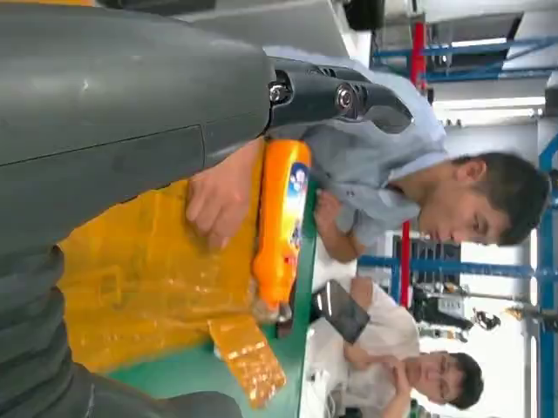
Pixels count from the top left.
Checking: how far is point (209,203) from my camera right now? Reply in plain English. Seen from the camera, point (209,203) lies at a depth of 456mm.
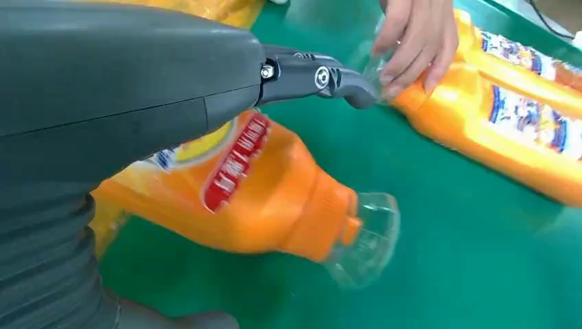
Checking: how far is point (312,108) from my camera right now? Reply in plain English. Seen from the camera, point (312,108) lies at a depth of 322mm.
